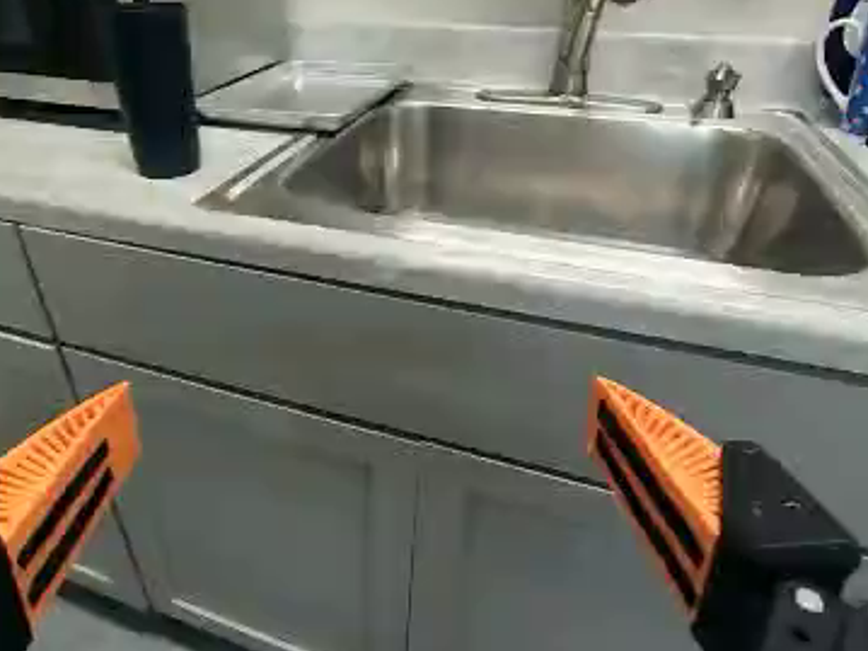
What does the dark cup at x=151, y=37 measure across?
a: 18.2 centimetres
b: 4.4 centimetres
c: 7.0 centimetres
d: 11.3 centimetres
c

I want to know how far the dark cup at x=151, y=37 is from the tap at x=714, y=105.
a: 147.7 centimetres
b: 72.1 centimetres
b

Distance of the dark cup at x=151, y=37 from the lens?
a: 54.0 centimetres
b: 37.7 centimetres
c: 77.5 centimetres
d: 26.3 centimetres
a

